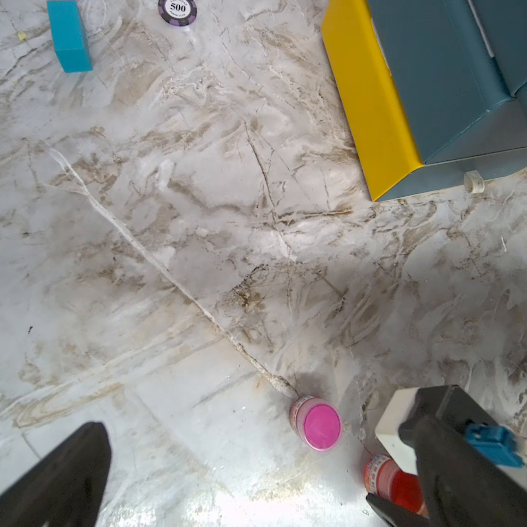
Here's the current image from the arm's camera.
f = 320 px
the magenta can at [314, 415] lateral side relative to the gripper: Right
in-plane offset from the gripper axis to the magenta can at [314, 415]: Right 0.041 metres, down 0.120 metres
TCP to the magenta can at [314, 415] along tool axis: 0.100 metres
